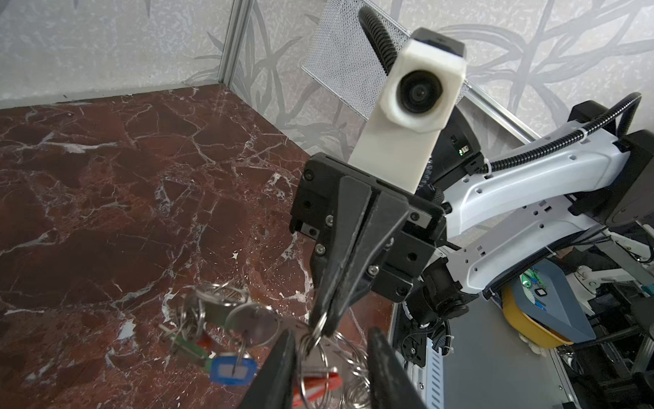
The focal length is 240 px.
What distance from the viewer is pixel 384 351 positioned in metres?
0.078

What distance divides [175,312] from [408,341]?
0.399 m

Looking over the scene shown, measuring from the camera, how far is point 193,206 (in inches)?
16.89

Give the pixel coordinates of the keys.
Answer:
(233,370)

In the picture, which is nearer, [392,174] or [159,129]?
[392,174]

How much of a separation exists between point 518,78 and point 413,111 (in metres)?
0.605

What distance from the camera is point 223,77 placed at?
2.542 ft

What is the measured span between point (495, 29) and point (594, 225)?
44.1cm

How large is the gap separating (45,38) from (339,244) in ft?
2.000

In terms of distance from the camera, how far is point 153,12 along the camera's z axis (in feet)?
1.694

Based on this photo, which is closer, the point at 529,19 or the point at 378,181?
the point at 378,181

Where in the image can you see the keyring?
(316, 362)

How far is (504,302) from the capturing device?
0.695 metres

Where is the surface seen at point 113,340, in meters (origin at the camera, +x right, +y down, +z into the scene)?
(-0.238, 0.142, 0.275)

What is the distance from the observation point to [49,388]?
0.233 meters

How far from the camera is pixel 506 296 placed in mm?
692

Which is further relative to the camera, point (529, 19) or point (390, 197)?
point (529, 19)

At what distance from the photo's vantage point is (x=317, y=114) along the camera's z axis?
74.8 cm

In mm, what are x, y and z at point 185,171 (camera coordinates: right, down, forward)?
(-271, -60, 469)
